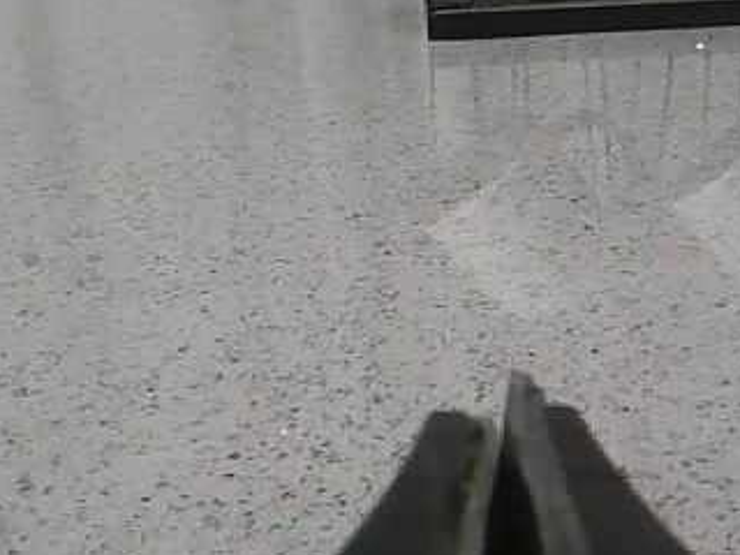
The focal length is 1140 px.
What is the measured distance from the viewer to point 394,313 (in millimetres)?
320

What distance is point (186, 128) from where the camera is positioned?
1.569ft

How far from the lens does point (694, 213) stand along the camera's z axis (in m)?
0.364

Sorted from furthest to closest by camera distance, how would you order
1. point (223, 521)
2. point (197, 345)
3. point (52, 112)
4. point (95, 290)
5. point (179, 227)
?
1. point (52, 112)
2. point (179, 227)
3. point (95, 290)
4. point (197, 345)
5. point (223, 521)

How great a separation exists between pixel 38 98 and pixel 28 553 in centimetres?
32.5

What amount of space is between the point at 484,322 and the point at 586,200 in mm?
91

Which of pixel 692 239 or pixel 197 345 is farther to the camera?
pixel 692 239

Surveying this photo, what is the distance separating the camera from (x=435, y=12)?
0.574 metres

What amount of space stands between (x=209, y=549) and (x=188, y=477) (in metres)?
0.026

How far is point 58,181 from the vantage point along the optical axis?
433 mm

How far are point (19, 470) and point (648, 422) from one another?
0.468 ft

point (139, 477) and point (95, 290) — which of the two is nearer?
point (139, 477)

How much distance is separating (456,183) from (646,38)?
209 millimetres

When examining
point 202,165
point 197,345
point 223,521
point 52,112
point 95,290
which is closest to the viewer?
point 223,521

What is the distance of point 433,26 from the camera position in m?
0.573

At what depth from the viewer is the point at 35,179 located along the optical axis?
437mm

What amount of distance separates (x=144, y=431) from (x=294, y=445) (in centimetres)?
3.7

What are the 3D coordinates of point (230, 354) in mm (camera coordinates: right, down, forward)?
(-36, 20, 307)

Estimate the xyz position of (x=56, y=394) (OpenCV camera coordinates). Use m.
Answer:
(-0.077, 0.029, 0.297)

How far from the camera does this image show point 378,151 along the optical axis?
1.438 ft

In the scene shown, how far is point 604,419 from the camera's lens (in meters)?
0.265

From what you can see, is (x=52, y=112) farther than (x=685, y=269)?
Yes

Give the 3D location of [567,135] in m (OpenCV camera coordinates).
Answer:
(0.078, -0.056, 0.442)
